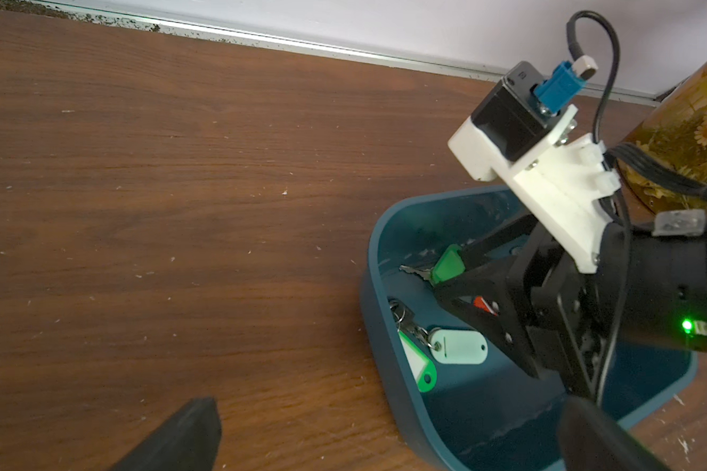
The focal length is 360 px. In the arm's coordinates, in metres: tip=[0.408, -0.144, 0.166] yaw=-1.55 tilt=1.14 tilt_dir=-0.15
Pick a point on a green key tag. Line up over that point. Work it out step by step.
Green key tag: pixel (429, 379)
Spot straight below the gripper: (295, 452)
Gap right in the picture ~ 0.087 m
Gap up in the picture ~ 0.041 m
Picture right, in the arm's axes = (cos(yaw), sin(yaw)) = (cos(-1.55), sin(-1.55)) = (0.021, -1.000)
Picture up, in the arm's axes = (-sin(yaw), cos(yaw)) = (1.000, 0.021)
Move = gap right * picture right + gap up * picture up = 0.087 * (0.021, -1.000) + 0.041 * (1.000, 0.021) = (0.043, -0.086) m
Goal = tip + move = (0.408, -0.144) + (0.043, -0.086) = (0.451, -0.230) m
Distance to move = sqrt(0.043**2 + (-0.086)**2) = 0.096 m
Lined up before the move (within 0.02 m)? 0.096 >= 0.02, so no
